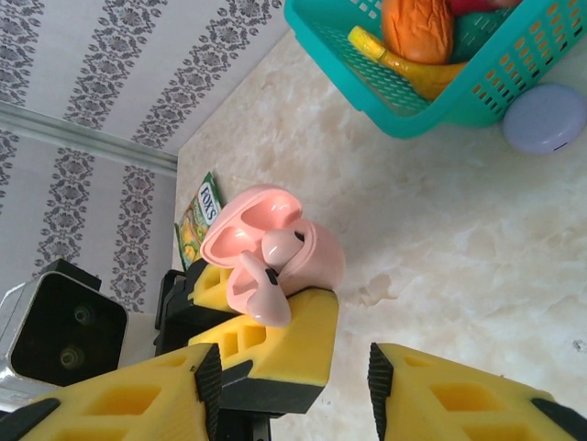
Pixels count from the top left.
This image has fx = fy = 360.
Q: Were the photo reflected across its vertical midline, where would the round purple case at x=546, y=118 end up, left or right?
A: left
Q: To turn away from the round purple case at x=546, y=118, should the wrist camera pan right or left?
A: left
